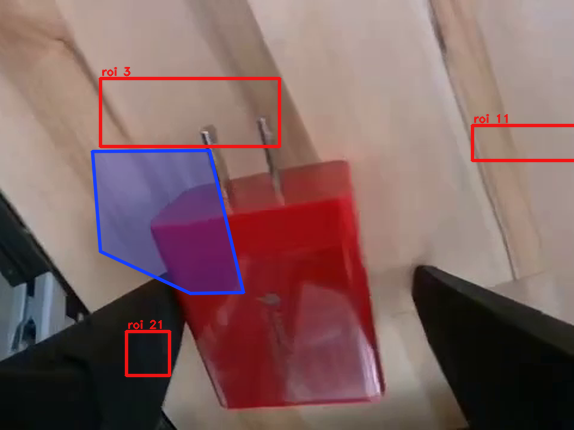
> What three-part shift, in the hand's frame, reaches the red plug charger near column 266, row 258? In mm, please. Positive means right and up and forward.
-12, +21, -27
